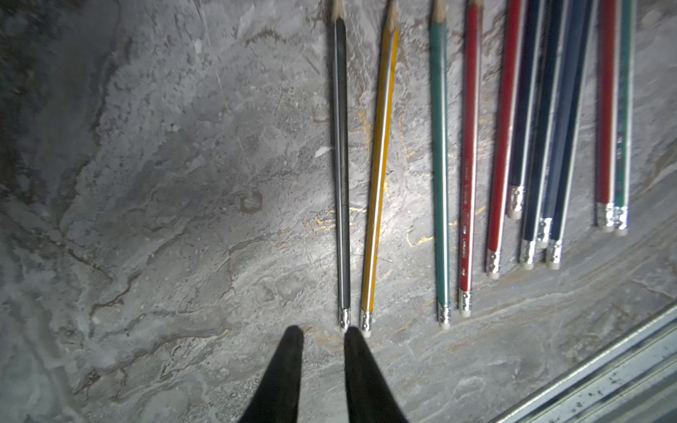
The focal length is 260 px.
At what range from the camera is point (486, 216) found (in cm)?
16.4

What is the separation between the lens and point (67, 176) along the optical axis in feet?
0.432

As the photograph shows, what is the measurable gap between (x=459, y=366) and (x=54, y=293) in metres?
0.275

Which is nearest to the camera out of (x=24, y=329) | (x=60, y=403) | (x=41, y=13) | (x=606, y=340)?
(x=41, y=13)

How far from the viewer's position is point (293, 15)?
0.120m

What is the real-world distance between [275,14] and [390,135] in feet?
0.264

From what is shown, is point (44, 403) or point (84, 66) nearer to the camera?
point (84, 66)

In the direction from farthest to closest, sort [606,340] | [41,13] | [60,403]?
[606,340] > [60,403] > [41,13]

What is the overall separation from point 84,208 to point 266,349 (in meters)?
0.136

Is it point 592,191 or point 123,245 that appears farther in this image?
point 592,191

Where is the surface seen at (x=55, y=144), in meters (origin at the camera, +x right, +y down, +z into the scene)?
(-0.150, -0.033, 0.126)

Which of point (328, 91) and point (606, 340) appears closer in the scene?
point (328, 91)

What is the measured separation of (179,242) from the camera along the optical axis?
0.149 m

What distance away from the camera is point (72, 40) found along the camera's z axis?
11.3 cm

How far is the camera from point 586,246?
0.583 ft

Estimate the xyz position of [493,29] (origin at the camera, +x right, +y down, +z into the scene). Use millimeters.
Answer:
(79, -87, 132)

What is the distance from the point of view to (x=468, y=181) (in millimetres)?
150

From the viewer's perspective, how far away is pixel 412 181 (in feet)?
0.498

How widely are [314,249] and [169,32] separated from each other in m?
0.130

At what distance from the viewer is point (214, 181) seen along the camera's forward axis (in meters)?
0.140

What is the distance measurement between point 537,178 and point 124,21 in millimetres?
231

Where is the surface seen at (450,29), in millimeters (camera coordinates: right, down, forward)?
(57, -87, 130)

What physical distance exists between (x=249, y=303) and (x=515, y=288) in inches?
7.00
